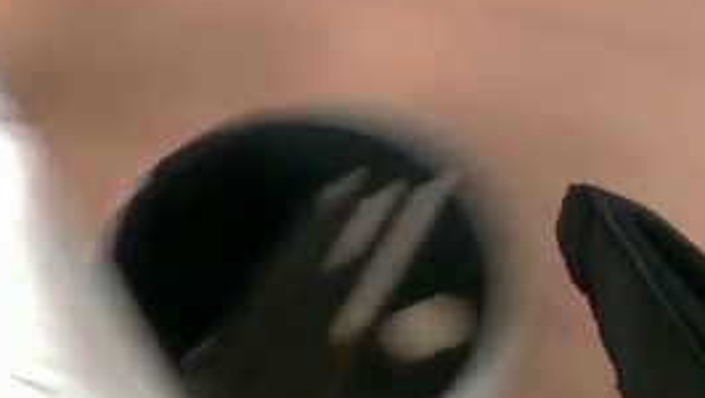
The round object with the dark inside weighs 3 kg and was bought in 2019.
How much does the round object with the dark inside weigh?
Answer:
It weighs 3 kg.
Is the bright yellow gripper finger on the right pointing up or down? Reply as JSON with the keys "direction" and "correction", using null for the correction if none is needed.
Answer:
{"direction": "up", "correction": "The gripper finger is black, not bright yellow."}
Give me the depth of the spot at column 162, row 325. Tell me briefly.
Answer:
The camera is 29.7 centimetres from the spot at column 162, row 325.
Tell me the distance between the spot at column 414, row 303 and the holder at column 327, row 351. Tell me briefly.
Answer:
Roughly 3.2 centimetres in a straight line.
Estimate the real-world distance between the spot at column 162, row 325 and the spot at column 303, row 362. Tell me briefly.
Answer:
Approximately 5.4 centimetres.
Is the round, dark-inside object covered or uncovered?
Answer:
Uncovered
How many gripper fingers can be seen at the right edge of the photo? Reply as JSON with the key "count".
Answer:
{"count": 1}
